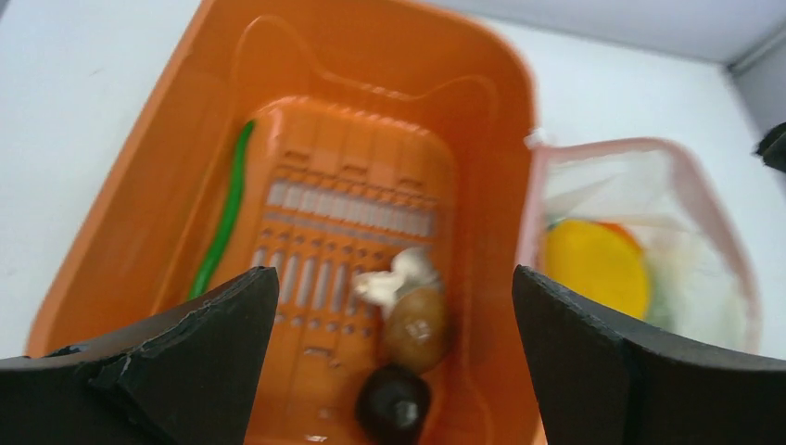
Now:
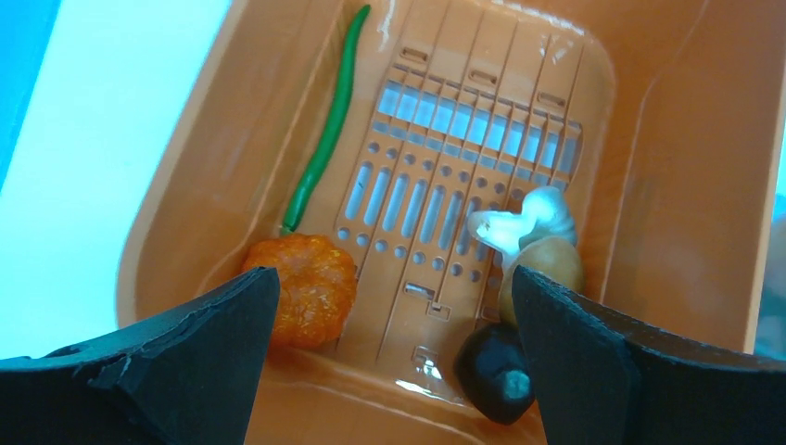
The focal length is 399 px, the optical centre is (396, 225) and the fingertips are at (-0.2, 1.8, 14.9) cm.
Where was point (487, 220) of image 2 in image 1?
[365, 280]
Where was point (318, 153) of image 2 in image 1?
[216, 240]
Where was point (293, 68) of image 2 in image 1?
[189, 172]
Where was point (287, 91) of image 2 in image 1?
[185, 190]
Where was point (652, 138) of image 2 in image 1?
[483, 203]
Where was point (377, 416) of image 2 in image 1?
out of view
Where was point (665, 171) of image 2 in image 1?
[493, 225]
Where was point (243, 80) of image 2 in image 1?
[146, 181]
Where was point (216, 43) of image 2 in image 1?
[124, 153]
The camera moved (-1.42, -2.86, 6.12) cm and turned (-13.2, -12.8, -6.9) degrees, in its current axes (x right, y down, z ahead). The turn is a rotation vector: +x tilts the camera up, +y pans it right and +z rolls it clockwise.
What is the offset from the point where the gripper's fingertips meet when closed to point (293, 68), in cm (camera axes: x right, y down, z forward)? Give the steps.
In image 1: (189, 172)
Lens distortion: small
Corrected for the turn = (189, 172) rotated by (13.2, 12.8, 6.9) degrees = (296, 63)
Shift in y = 63 - 68 = -5 px, too small to triangulate
Depth ≈ 28.1 cm
Right of the camera ≈ -7.3 cm
Down from the camera ≈ -11.2 cm
Offset = (right, down, depth) - fingertips = (-7.3, -11.2, 28.1) - (-0.2, 1.8, 14.9) = (-7.1, -13.0, 13.2) cm
Between the fingers? no
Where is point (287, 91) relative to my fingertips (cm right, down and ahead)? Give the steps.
In image 1: (185, 190)
Lens distortion: small, but the point shifts too little to triangulate reliably
Depth ≈ 28.3 cm
Right of the camera = (x - centre x) × depth / focal length = (287 - 396) × 28.3 / 399 = -7.7 cm
Down from the camera = (y - centre y) × depth / focal length = (91 - 225) × 28.3 / 399 = -9.5 cm
Offset = (right, down, depth) - fingertips = (-7.7, -9.5, 28.3) - (-0.2, 1.8, 14.9) = (-7.5, -11.3, 13.4) cm
Between the fingers? no
